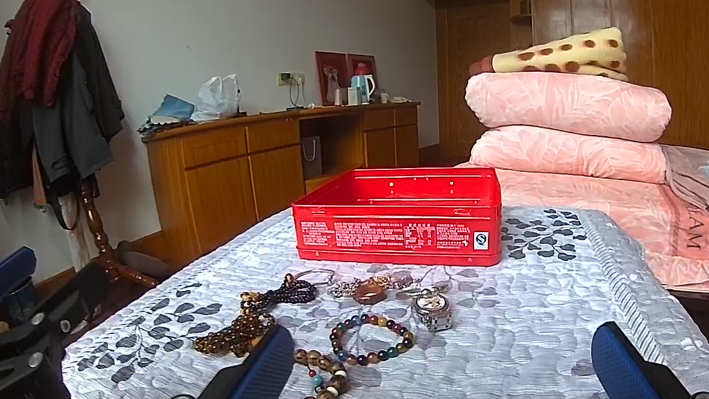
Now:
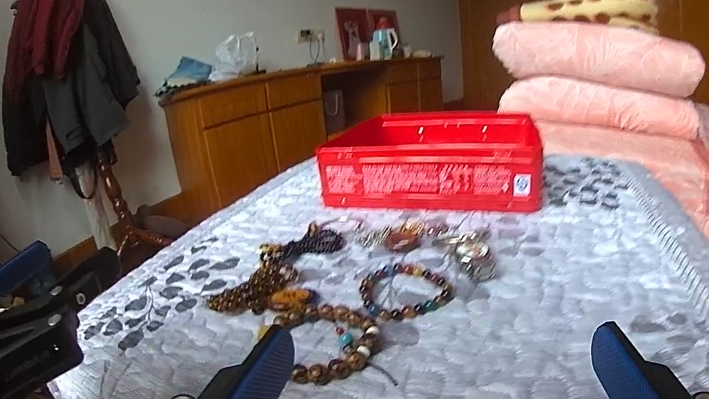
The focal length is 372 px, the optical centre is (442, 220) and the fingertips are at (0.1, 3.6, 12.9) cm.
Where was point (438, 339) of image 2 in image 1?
[398, 381]
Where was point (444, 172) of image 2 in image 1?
[410, 228]
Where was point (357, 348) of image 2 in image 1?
[327, 388]
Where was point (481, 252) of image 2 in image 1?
[439, 305]
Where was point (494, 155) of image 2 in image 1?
[456, 211]
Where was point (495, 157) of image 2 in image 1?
[457, 213]
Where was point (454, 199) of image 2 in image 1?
[419, 253]
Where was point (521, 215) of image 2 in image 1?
[481, 268]
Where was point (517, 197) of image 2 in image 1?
[477, 252]
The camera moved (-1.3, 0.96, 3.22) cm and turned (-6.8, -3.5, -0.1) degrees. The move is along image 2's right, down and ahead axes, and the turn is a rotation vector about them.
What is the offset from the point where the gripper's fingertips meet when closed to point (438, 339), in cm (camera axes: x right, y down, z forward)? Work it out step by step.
Match in image 1: (398, 381)
Lens distortion: too large to triangulate
Depth: about 21.7 cm
Right of the camera: about -0.3 cm
Down from the camera: about 7.2 cm
From the fingertips = (right, down, depth) - fingertips = (-0.3, 7.2, 21.7) - (0.1, 3.6, 12.9) = (-0.4, 3.6, 8.8) cm
Between the fingers? no
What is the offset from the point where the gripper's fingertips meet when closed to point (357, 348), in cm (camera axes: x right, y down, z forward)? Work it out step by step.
Match in image 1: (327, 388)
Lens distortion: too large to triangulate
Depth: about 20.1 cm
Right of the camera: about -4.9 cm
Down from the camera: about 7.4 cm
From the fingertips = (right, down, depth) - fingertips = (-4.9, 7.4, 20.1) - (0.1, 3.6, 12.9) = (-5.0, 3.8, 7.2) cm
Between the fingers? no
